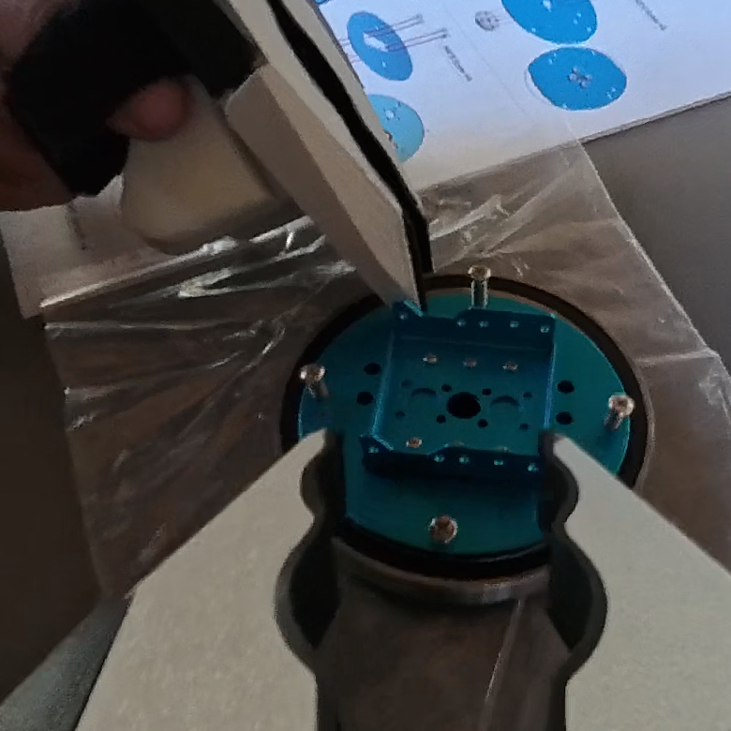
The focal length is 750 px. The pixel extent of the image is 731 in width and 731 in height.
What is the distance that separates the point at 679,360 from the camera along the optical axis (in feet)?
0.69

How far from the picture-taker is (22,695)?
0.08 m

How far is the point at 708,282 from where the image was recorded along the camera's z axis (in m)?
0.23

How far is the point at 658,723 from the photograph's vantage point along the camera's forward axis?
0.223ft

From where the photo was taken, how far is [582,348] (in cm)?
19.7

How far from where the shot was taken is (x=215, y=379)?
0.22 m

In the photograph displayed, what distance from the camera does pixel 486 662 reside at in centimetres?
16.3

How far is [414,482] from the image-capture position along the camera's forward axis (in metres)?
0.18

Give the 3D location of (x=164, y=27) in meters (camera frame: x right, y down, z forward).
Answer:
(-0.041, -0.068, 0.184)

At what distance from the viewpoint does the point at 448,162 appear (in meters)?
0.27
